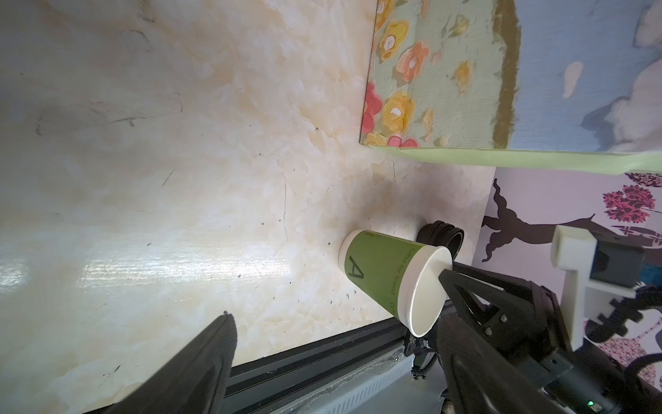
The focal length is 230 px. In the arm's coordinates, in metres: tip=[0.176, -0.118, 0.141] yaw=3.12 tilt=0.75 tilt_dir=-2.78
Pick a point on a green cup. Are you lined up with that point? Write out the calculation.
Green cup: at (394, 268)
Spot straight below the gripper: (225, 235)
Offset right in the image ~ 0.131 m
Offset up in the image ~ -0.041 m
Image right, in the arm's axes = (cos(yaw), sin(yaw)) = (cos(3.12), sin(3.12)) = (-1.000, 0.022)
Image up, in the arm's axes = (-sin(yaw), cos(yaw)) = (-0.022, -1.000)
Move = offset right * image right + offset up * image up = 0.131 * (-1.000, 0.022) + (-0.041) * (-0.022, -1.000) = (-0.130, 0.044) m
New position = tip + move = (0.176, -0.118) + (-0.130, 0.044) = (0.046, -0.074) m
Length of the move = sqrt((-0.130)**2 + 0.044**2) = 0.137 m
Lined up (within 0.02 m)? 0.137 >= 0.02, so no
